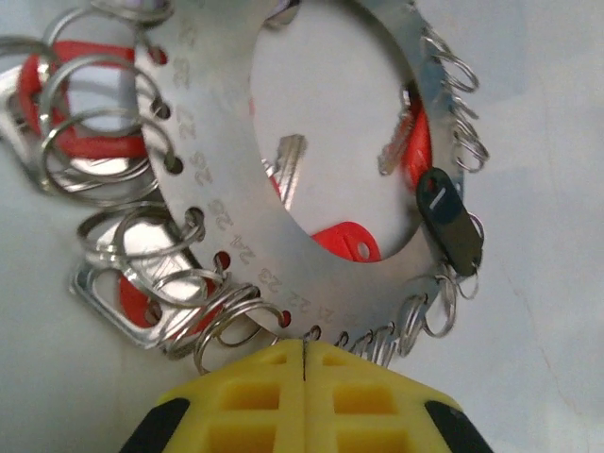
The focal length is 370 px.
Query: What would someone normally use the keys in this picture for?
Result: Opening locks
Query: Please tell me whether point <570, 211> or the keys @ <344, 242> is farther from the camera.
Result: point <570, 211>
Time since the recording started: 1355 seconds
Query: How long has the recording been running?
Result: 1355 seconds
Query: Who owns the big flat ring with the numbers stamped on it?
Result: Can't tell from the photo
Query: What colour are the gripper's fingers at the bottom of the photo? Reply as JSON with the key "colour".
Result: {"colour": "yellow"}
